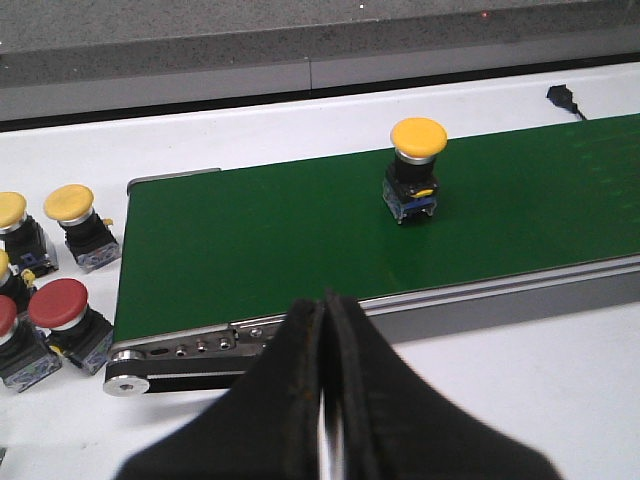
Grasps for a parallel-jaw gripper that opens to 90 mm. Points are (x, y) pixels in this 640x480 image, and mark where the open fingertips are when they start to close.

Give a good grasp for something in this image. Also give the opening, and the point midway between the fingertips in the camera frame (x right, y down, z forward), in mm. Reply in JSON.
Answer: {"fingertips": [[46, 242], [116, 209]], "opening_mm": 60, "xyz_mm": [-202, 5, 422]}

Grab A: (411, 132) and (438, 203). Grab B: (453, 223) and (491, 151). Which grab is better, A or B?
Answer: A

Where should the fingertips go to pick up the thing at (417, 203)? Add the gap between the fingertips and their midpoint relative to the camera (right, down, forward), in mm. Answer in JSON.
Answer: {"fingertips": [[372, 162], [456, 173]], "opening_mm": 61, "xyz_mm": [69, -38, 363]}

